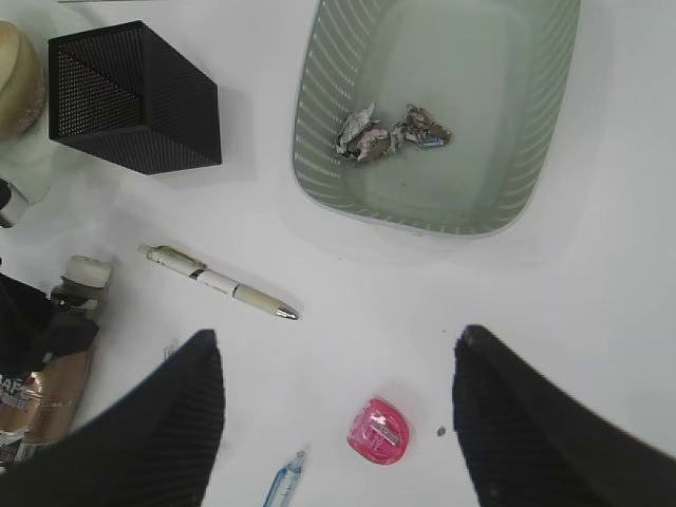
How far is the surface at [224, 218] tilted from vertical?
90°.

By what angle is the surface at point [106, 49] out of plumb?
0°.

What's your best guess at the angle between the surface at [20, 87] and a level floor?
89°.

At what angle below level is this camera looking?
76°.

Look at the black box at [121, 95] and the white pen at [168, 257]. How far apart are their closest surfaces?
5.9 cm.

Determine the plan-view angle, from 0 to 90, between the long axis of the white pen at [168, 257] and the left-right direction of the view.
23°.

